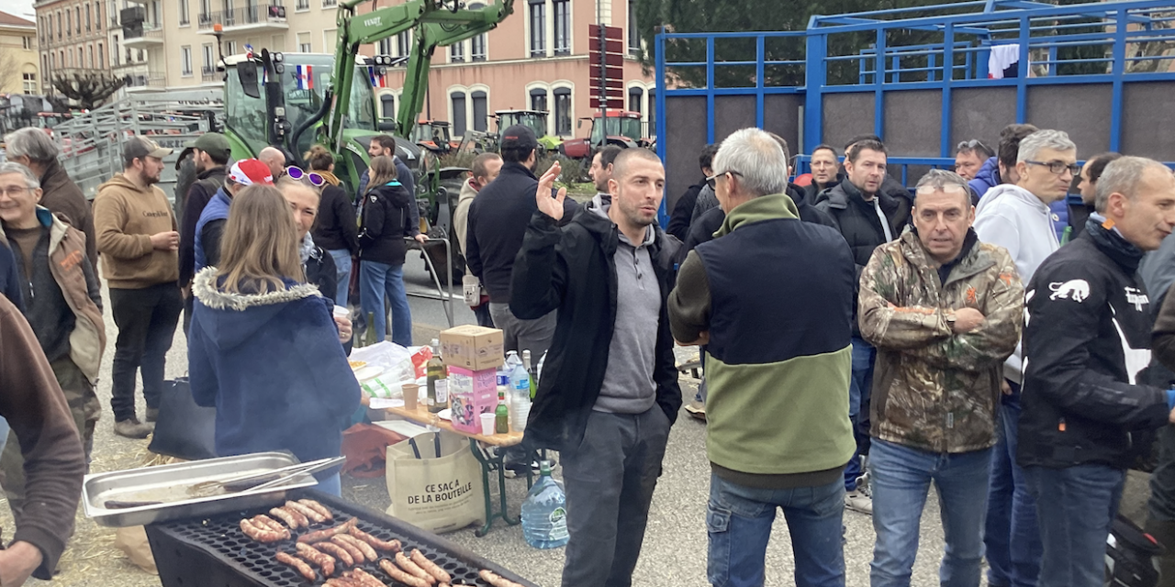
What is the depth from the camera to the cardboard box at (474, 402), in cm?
469.9
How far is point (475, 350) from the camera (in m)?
4.73
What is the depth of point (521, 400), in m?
4.81
